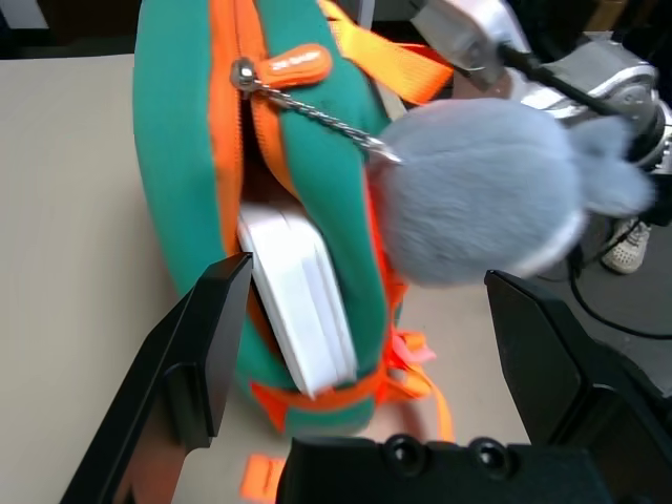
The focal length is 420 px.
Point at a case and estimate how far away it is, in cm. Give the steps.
Location: (298, 294)
Opposite edges: (263, 305), (335, 279)
Size in the image = √((335 − 263)² + (305 − 279)²) = 77 px
True size ≈ 2.9 cm
Distance = focal length × true size / size in the image = 420 × 2.9 / 77 = 15.8 cm
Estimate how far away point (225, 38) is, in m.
0.14
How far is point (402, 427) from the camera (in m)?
0.31
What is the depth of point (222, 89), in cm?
14.0
